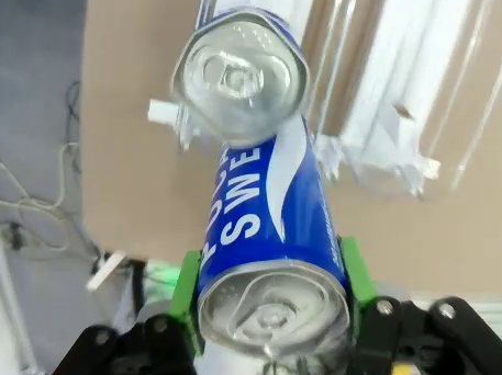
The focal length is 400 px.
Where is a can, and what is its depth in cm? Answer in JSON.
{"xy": [272, 282], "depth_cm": 11.0}
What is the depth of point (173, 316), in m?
0.104
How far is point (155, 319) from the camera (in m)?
0.102
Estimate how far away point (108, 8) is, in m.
0.264
